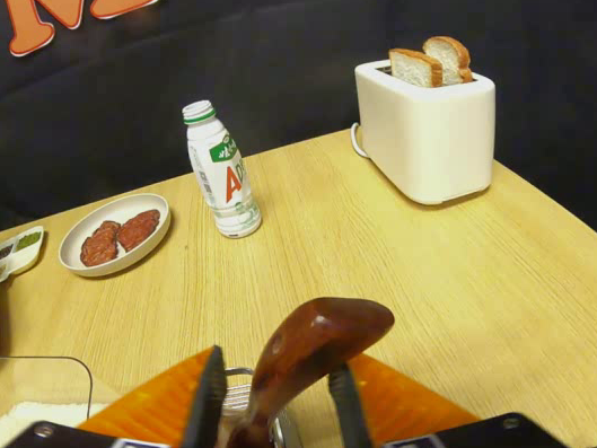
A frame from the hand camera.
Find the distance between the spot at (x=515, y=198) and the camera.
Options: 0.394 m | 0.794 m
0.394 m
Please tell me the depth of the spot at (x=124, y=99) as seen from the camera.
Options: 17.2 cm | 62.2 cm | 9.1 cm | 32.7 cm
62.2 cm
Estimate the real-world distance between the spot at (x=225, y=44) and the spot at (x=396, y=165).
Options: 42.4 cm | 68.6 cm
42.4 cm
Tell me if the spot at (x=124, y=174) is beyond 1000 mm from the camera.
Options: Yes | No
No
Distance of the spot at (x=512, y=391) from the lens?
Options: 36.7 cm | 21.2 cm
21.2 cm
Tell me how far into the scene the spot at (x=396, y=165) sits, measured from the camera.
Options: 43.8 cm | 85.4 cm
43.8 cm
